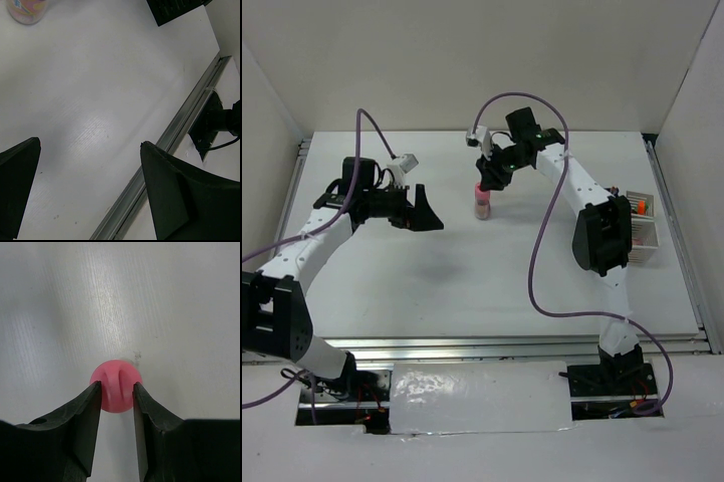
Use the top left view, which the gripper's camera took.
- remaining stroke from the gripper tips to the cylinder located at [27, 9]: 19.3 cm
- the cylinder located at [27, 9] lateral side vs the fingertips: left
